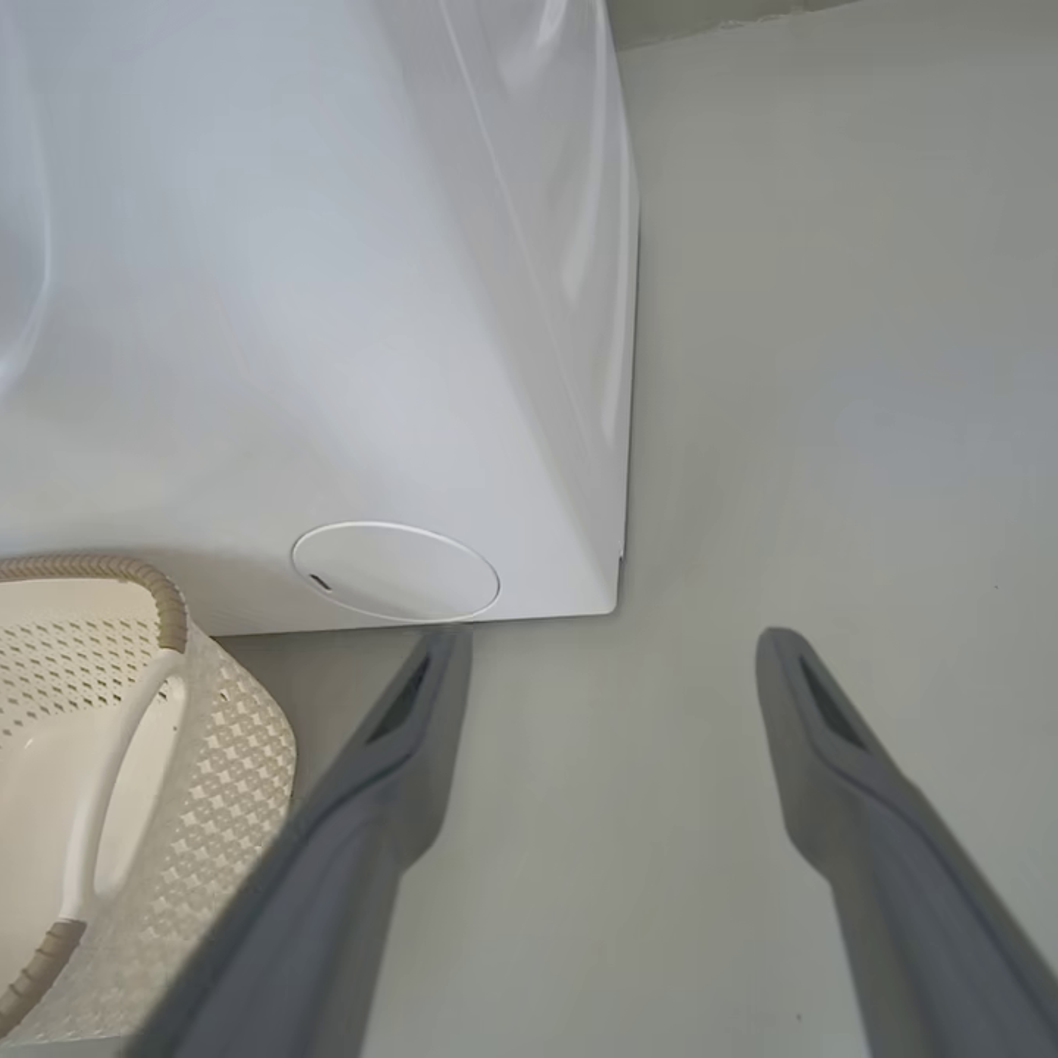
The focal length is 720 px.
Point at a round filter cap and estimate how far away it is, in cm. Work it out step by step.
Position in the image: (394, 570)
Endpoints: (291, 551), (497, 592)
Size in pixels = √((497 − 291)² + (592 − 551)²) = 210 px
Real size ≈ 10.6 cm
Depth = focal length × real size / size in pixels = 720 × 10.6 / 210 = 36.3 cm
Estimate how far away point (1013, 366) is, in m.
0.452
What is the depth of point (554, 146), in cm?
31.2
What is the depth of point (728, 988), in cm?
31.5
